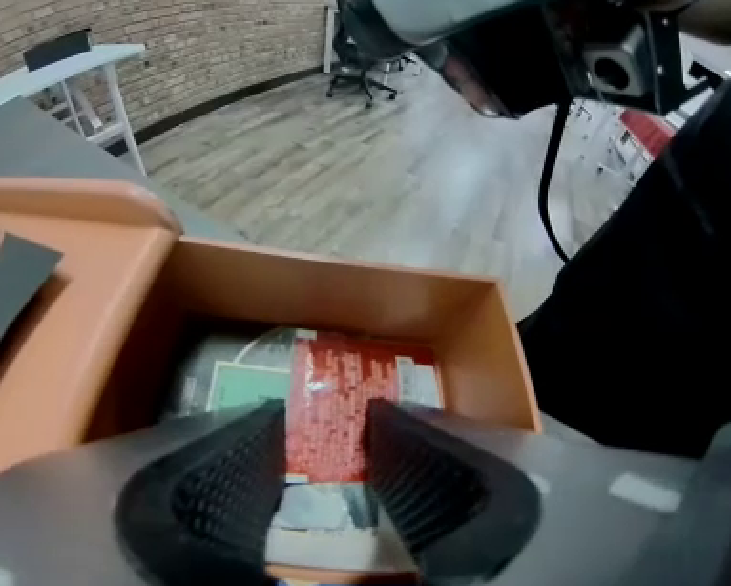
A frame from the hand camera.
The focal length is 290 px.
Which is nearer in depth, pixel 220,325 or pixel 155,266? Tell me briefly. Of pixel 220,325 and pixel 155,266, the shallower in depth is pixel 155,266.
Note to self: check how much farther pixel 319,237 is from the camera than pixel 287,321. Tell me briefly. From the viewpoint, pixel 319,237 is farther than pixel 287,321 by approximately 1000 millimetres.
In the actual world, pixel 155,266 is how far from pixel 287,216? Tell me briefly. The real-world distance between pixel 155,266 and pixel 287,216 is approximately 1150 millimetres.
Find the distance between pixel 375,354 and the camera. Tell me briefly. From where the picture was taken, pixel 375,354 is about 121 millimetres away.
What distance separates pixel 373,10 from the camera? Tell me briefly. Measured from the camera, pixel 373,10 is 58 millimetres away.
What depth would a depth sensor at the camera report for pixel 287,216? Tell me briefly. From the lens, pixel 287,216 is about 1143 millimetres away.
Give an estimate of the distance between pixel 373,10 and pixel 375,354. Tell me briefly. distance from pixel 373,10 to pixel 375,354 is roughly 120 millimetres
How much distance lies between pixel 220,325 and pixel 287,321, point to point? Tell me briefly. From pixel 220,325 to pixel 287,321 it is 28 millimetres.
